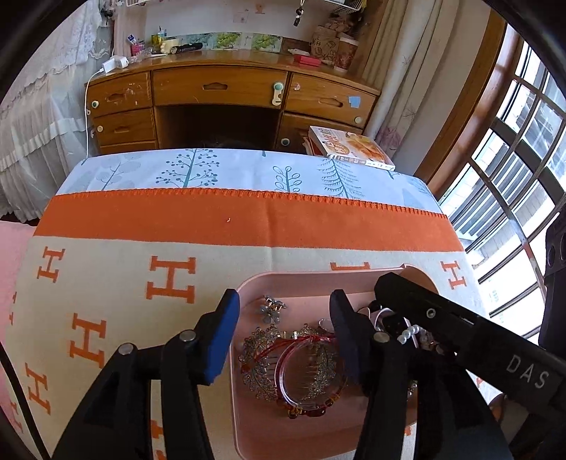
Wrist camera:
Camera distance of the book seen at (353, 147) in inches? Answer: I'd say 23.0 inches.
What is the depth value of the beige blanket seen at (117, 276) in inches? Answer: It's 6.3 inches away.
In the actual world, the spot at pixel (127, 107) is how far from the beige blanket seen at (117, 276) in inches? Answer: The distance is about 32.1 inches.
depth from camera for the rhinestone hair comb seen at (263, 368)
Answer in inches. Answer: About 5.1 inches from the camera.
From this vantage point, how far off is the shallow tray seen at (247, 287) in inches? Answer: It's roughly 5.5 inches from the lens.
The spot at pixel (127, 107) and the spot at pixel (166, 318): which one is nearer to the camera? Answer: Should be the spot at pixel (166, 318).
